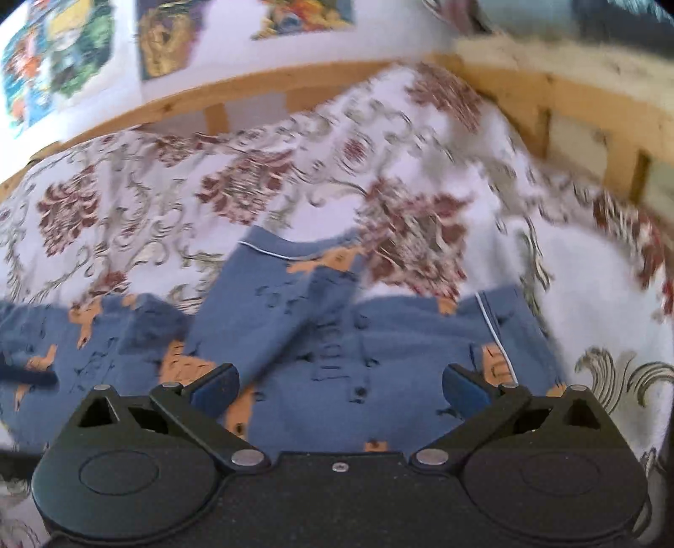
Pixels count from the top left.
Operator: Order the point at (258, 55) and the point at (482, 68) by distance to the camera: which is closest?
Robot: The point at (482, 68) sits closer.
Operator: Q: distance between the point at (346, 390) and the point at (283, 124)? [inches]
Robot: I'd say 22.3 inches.
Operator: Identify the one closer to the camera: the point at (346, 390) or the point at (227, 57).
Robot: The point at (346, 390) is in front.
